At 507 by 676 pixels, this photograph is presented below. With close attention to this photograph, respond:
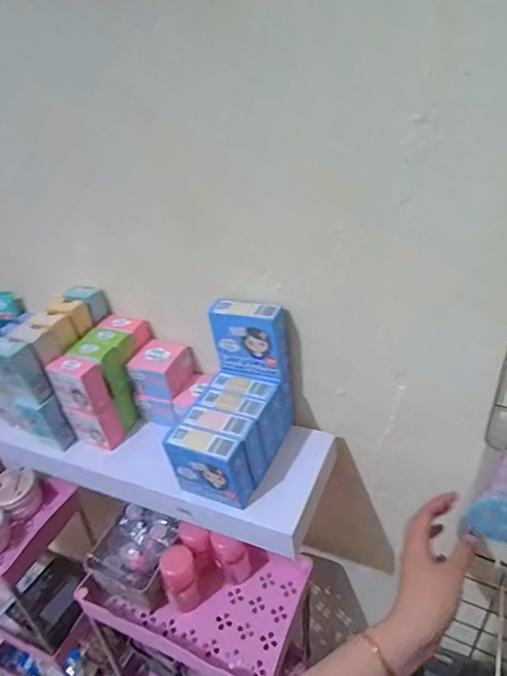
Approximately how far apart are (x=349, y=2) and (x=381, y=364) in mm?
346

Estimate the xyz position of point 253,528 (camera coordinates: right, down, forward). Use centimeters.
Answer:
(0.0, 20.7, 52.5)

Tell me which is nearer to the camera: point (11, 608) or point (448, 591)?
point (448, 591)

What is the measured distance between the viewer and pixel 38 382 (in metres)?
0.59

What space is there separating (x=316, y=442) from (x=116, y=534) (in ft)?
1.13

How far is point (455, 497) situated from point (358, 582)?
1.012 ft

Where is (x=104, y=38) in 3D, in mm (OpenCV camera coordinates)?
(-149, -299, 484)

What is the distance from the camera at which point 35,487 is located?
2.751 ft

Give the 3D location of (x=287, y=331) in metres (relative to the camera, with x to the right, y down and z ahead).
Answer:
(0.039, -0.008, 0.562)

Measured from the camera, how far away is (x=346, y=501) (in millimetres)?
762

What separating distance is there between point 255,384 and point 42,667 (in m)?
0.93

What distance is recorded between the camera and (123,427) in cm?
63.3

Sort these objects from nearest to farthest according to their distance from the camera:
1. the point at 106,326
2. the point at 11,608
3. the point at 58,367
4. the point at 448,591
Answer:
the point at 448,591, the point at 58,367, the point at 106,326, the point at 11,608

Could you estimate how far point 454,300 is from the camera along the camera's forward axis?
1.715 feet

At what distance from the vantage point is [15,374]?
0.60 m

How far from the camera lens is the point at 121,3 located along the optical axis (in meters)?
0.48

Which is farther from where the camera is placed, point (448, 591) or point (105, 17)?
point (105, 17)

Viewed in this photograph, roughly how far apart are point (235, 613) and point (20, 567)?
341 millimetres

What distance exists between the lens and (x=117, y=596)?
698 millimetres

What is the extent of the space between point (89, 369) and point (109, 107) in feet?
0.97

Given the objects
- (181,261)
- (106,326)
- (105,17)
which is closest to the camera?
(105,17)

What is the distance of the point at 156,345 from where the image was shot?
0.67 metres

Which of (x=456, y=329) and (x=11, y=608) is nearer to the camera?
(x=456, y=329)
